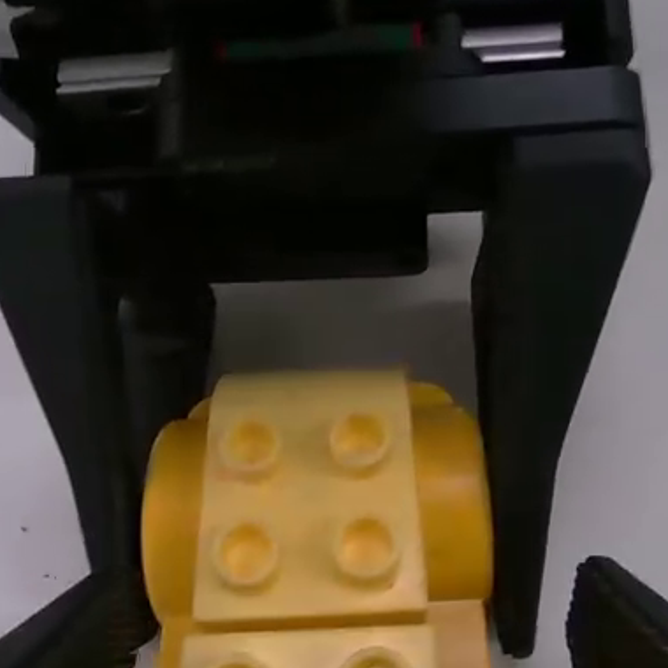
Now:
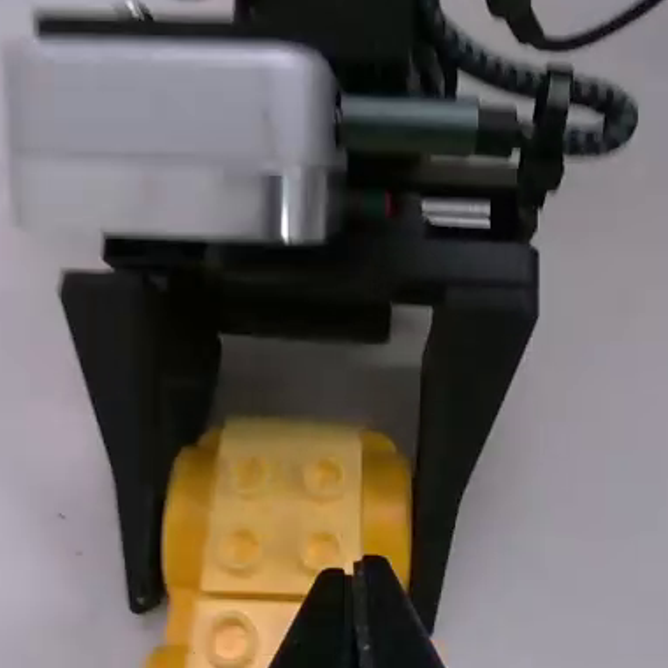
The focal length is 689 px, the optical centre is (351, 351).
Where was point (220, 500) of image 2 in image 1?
[212, 485]
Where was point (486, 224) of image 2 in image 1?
[558, 55]
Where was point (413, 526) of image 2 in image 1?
[494, 503]
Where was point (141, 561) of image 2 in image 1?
[117, 582]
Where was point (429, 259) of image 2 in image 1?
[488, 98]
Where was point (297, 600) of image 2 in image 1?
[336, 625]
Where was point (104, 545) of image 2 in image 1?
[79, 563]
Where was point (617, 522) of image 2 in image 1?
out of view
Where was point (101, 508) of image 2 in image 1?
[73, 515]
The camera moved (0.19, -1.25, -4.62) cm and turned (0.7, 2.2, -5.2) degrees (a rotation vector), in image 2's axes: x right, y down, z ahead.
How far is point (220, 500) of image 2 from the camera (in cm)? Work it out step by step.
Same point in image 1: (212, 485)
Lens distortion: small
With the camera's turn undone = (212, 485) rotated by (-0.7, -2.2, 5.2) degrees = (172, 480)
Parallax in x = 172 - 220 = -48 px
Pixels from centre = 172 - 351 = -179 px
Depth = (focal length · move right - pixels from centre · move ahead) / parallax = (689 · 0.19 - (-179) · (-4.62)) / (-48) = (130.91 - 826.98) / (-48) = -696.07 / (-48) = 14.5 cm
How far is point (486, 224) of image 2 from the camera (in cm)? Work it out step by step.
Same point in image 1: (558, 55)
Lens distortion: small
With the camera's turn undone = (558, 55) rotated by (-0.7, -2.2, 5.2) degrees = (554, 87)
Parallax in y = 87 - 224 = -137 px
Pixels from centre = 87 - 351 = -264 px
Depth = (focal length · move down - pixels from centre · move ahead) / parallax = (689 · (-1.25) - (-264) · (-4.62)) / (-137) = (-861.25 - 1219.68) / (-137) = -2080.93 / (-137) = 15.2 cm
